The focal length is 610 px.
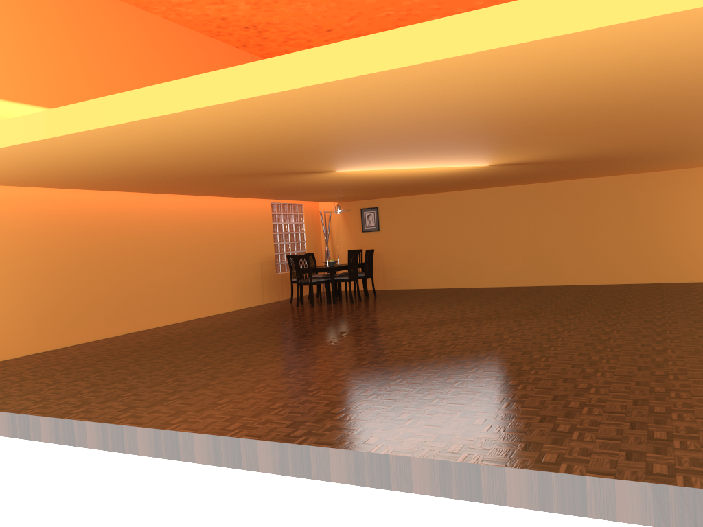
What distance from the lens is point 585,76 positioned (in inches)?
118

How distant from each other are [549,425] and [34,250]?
5657mm

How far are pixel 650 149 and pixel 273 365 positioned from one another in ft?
14.7

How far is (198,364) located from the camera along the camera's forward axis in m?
5.27

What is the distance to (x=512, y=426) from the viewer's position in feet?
10.0

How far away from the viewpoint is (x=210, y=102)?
3.10m

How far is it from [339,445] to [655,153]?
5.50m

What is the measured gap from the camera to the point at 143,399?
412 centimetres

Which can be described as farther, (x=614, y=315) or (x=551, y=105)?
(x=614, y=315)

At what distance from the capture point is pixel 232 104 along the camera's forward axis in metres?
3.10

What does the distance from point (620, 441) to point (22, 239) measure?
600 centimetres

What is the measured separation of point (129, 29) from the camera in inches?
307

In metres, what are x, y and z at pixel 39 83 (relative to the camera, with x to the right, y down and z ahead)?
(-3.40, -1.96, 6.63)

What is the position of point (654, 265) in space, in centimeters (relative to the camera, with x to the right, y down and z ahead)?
(468, 4, 941)

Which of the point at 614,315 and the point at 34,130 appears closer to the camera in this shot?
the point at 34,130

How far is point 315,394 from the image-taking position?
3958mm

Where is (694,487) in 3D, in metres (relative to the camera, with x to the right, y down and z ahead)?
(1.25, 0.82, 2.23)

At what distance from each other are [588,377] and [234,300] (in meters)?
6.52

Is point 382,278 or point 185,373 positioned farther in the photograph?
point 382,278

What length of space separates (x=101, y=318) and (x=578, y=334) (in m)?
5.31

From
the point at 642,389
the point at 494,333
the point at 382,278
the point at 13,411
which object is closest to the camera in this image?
the point at 642,389

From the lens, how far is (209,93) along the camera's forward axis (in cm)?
310

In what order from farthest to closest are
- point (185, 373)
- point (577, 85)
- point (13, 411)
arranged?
1. point (185, 373)
2. point (13, 411)
3. point (577, 85)
